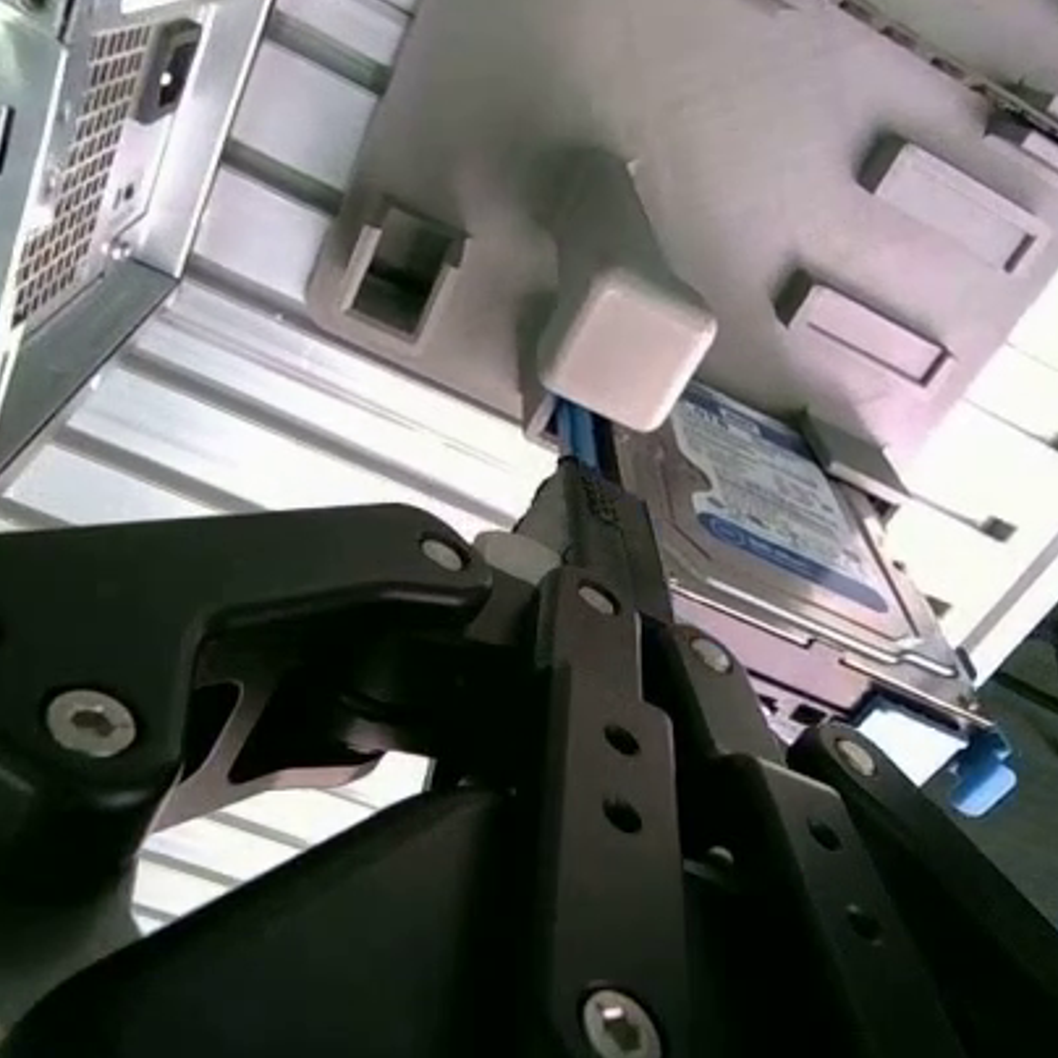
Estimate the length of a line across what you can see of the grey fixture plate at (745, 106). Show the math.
Physical size ≈ 21.6 cm
Edges: (383, 97), (1002, 339)
Apparent size = √((1002 − 383)² + (339 − 97)²) = 665 px
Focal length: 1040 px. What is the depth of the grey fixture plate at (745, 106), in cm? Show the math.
Distance = focal length × physical size / apparent size = 1040 × 21.6 / 665 = 33.8 cm
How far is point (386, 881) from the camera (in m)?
0.077
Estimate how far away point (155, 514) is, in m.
0.394
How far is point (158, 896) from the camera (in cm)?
50.0
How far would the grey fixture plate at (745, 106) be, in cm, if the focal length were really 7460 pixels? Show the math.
Distance = focal length × physical size / apparent size = 7460 × 21.6 / 665 = 242.3 cm
